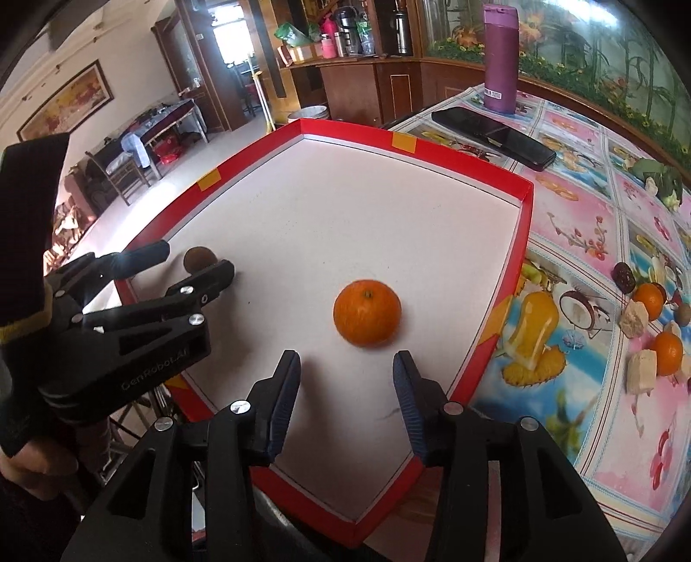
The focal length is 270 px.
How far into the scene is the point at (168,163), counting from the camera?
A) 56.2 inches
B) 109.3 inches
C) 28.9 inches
B
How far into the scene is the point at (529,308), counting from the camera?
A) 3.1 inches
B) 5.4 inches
B
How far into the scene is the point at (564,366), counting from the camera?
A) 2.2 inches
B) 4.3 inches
B
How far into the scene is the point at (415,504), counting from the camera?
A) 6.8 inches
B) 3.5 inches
B
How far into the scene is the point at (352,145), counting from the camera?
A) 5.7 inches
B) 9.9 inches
B
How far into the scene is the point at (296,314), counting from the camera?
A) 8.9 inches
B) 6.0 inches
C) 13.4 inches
B
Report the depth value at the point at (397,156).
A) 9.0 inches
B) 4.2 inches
A
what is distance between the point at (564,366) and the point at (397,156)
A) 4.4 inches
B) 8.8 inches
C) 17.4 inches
B
